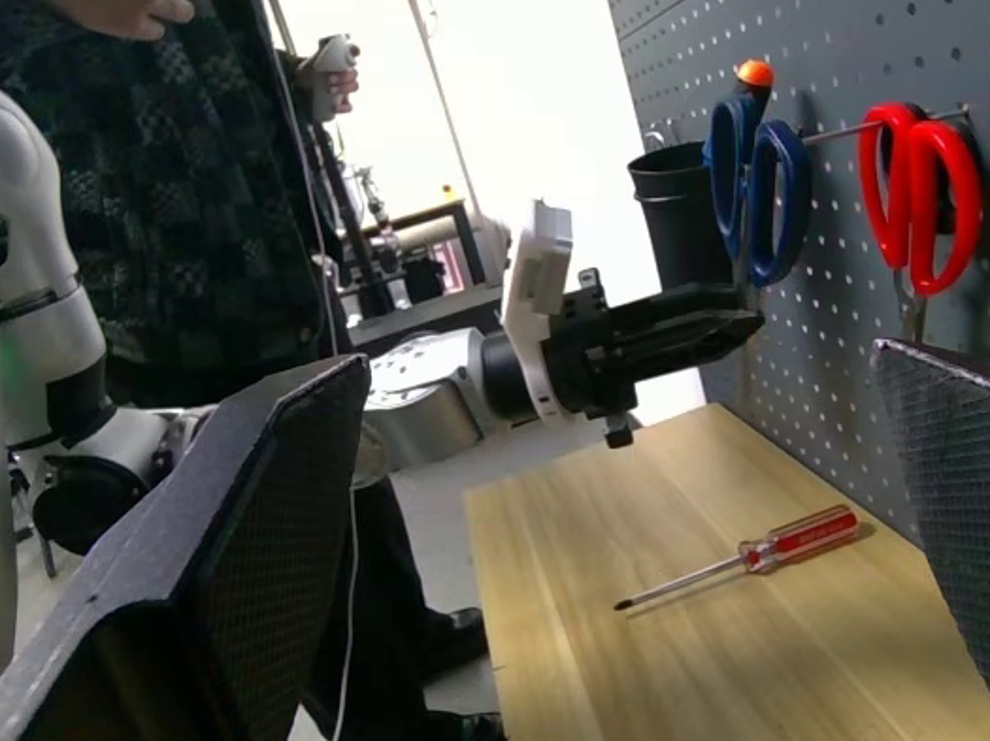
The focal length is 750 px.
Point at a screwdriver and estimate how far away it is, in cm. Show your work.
Position in the image: (815, 534)
Opposite edges: (621, 610), (854, 517)
Size in pixels = √((854 − 621)² + (610 − 517)²) = 251 px
Physical size ≈ 17.5 cm
Distance from the camera = focal length × physical size ÷ size in pixels = 750 × 17.5 ÷ 251 = 52.3 cm
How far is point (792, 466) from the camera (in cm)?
62.5
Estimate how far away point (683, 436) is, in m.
0.748
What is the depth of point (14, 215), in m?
0.362
